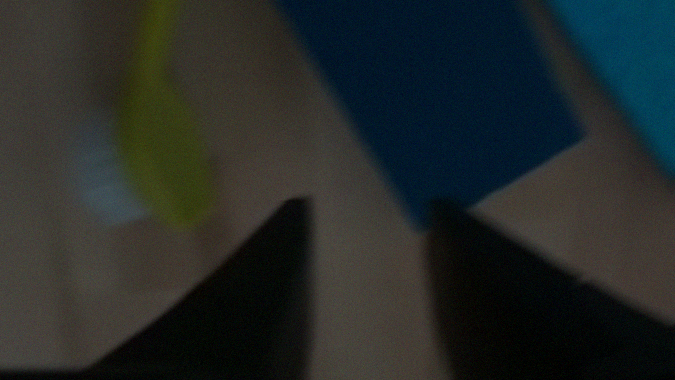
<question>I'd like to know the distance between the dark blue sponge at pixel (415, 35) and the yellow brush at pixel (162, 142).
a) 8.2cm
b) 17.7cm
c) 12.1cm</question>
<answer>a)</answer>
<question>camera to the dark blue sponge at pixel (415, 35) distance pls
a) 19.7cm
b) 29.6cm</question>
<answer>a)</answer>
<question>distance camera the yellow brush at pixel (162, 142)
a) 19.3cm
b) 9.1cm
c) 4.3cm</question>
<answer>a)</answer>
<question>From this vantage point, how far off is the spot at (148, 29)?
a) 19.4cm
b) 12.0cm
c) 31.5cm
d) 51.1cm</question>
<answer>a)</answer>
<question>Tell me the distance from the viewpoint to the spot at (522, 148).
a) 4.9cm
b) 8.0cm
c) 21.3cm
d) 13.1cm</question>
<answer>c)</answer>
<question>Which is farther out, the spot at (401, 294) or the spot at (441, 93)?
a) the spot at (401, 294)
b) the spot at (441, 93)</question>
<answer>a)</answer>
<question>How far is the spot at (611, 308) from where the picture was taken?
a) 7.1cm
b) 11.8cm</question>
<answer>a)</answer>
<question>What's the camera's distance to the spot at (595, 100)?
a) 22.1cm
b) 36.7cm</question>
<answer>a)</answer>
